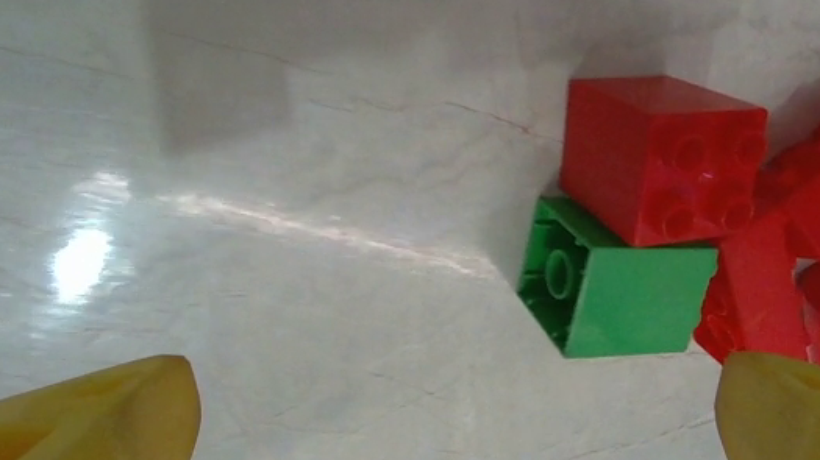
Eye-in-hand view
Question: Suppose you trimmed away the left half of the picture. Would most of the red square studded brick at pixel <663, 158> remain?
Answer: Yes.

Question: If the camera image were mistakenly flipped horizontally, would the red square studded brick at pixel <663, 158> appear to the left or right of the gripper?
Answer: Left.

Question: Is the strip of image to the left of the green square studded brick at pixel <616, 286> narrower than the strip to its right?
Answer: No.

